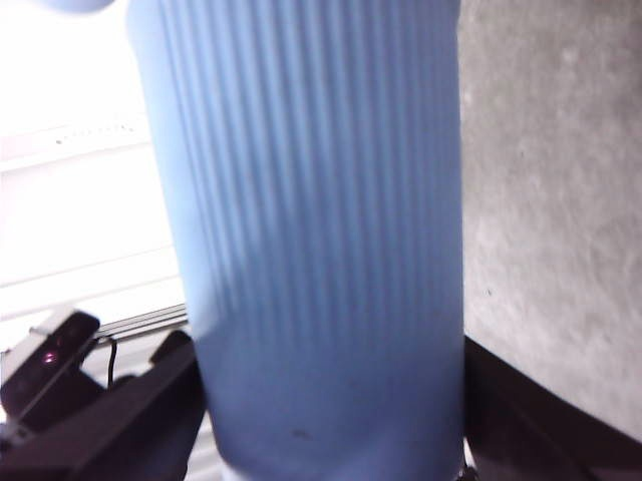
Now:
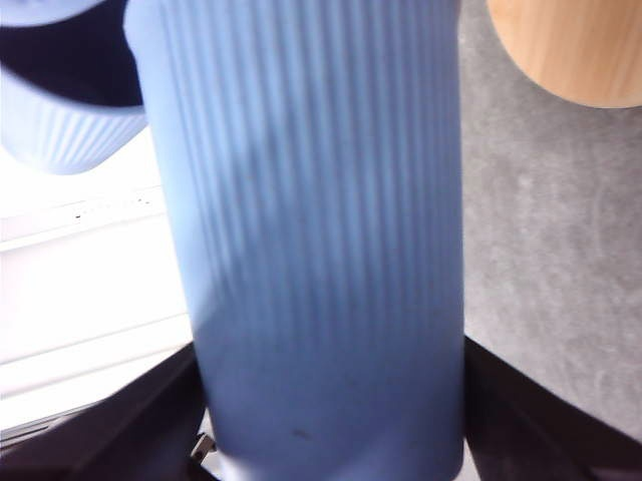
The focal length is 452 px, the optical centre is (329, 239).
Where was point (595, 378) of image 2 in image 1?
[625, 263]
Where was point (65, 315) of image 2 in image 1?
[53, 243]
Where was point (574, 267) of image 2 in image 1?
[616, 144]
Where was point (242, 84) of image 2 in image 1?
moved
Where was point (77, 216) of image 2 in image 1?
[58, 142]
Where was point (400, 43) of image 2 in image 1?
moved
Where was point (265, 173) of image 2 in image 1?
moved
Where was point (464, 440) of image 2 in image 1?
on the gripper
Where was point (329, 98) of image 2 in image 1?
moved
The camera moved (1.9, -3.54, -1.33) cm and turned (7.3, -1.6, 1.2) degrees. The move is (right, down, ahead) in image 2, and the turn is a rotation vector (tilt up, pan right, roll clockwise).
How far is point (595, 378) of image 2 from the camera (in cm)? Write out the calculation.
Same point in image 1: (625, 263)
Lens distortion: small
Corrected for the turn = (625, 263) rotated by (-7.3, 1.6, -1.2) degrees = (649, 316)
Shift in y = 316 - 378 = -62 px
Pixels from centre = 316 - 239 = 77 px
Depth = (focal length * move down - pixels from centre * move ahead) / shift = (452 * (-3.54) - 77 * (-1.33)) / (-62) = (-1600.08 - (-102.41)) / (-62) = -1497.67 / (-62) = 24.2 cm
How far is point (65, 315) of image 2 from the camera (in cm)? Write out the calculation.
Same point in image 1: (53, 243)
Lens distortion: small
Corrected for the turn = (53, 243) rotated by (-7.3, 1.6, -1.2) degrees = (68, 306)
Shift in y = 306 - 315 = -9 px, too small to triangulate
Estimated depth: about 191.4 cm
